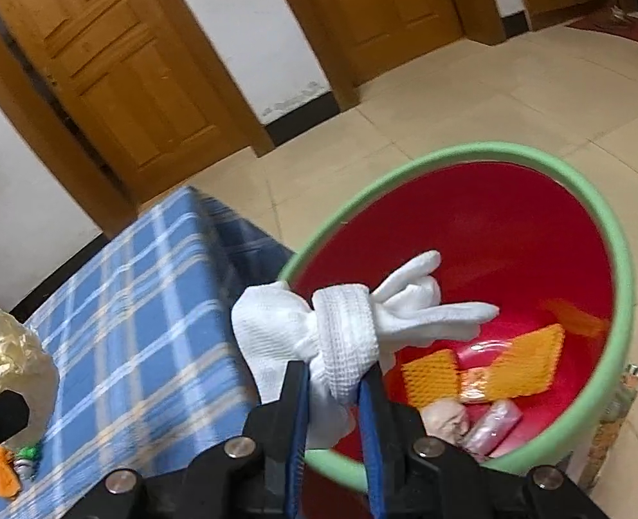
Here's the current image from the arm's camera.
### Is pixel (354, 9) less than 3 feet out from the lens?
no

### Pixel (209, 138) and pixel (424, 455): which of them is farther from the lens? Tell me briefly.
Pixel (209, 138).

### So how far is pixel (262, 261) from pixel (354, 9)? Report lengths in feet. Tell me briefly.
Roughly 5.6 feet in a straight line.

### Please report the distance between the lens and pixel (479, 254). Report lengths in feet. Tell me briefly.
Looks like 1.1 feet.

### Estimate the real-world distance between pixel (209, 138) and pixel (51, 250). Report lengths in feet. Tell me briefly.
Just about 3.5 feet.

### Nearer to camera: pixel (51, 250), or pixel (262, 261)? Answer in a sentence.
That would be pixel (262, 261).

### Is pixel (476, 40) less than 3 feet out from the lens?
no

